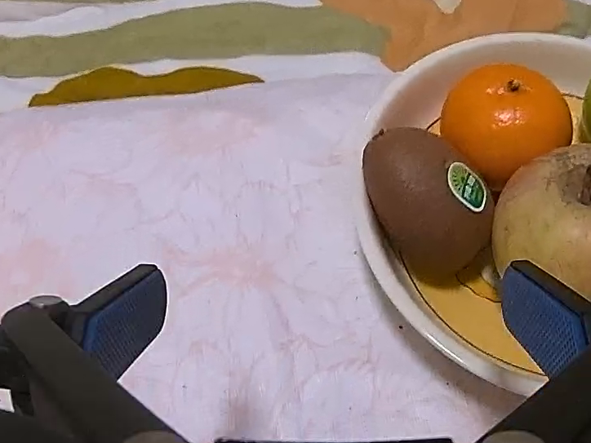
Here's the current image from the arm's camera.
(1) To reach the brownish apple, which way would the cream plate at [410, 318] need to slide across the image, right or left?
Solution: Right.
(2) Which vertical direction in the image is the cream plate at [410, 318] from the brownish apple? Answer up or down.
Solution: Down.
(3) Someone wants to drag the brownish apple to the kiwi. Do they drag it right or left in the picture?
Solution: Left.
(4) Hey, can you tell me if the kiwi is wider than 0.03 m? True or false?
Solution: True.
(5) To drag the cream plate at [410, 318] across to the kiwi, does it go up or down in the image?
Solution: Up.
